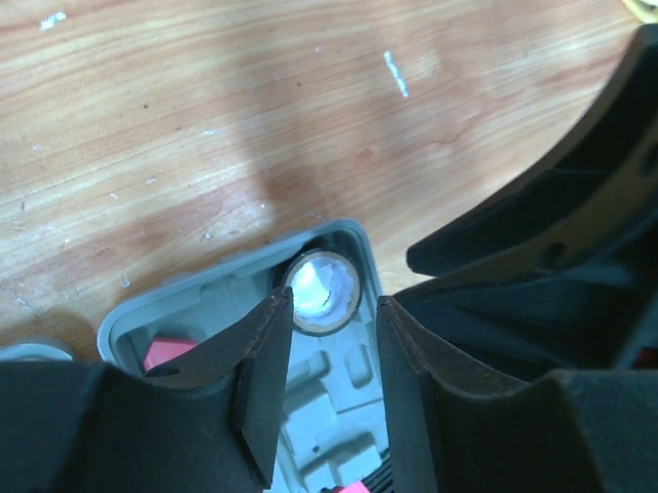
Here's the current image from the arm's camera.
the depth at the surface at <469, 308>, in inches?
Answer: 5.5 inches
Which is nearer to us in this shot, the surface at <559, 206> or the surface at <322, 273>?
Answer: the surface at <559, 206>
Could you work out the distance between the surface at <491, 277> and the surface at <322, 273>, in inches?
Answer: 3.3 inches
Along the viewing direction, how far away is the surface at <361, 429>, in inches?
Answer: 8.7 inches
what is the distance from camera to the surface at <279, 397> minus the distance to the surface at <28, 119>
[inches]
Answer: -1.2 inches
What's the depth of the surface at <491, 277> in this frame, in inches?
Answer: 4.9 inches
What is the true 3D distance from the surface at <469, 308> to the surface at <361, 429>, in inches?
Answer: 4.7 inches
